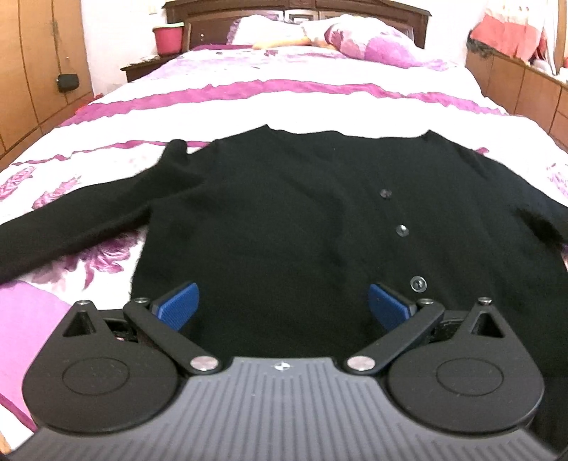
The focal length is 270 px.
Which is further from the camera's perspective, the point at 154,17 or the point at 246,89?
the point at 154,17

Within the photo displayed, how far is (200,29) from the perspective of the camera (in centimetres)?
154.7

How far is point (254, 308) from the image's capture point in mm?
169

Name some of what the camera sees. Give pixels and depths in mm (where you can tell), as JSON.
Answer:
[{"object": "black buttoned cardigan", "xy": [302, 220], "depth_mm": 229}, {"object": "wardrobe", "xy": [32, 71]}]

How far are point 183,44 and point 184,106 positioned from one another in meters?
1.692

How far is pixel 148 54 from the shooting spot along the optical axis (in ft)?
5.706

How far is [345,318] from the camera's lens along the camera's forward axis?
16.3cm

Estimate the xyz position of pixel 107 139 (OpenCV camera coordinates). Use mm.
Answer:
(-320, -150, 387)

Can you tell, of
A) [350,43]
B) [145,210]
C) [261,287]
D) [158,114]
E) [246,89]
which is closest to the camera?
[261,287]

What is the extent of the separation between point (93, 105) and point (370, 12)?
6.564 ft

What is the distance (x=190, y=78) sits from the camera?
772 mm

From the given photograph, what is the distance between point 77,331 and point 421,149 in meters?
0.411

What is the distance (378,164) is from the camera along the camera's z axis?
302 millimetres

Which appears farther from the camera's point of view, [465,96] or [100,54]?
[100,54]

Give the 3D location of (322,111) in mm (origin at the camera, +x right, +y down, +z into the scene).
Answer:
(66, -187, 419)

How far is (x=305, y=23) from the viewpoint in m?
1.322

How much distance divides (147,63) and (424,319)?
6.852 ft

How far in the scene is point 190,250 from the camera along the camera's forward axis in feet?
0.661
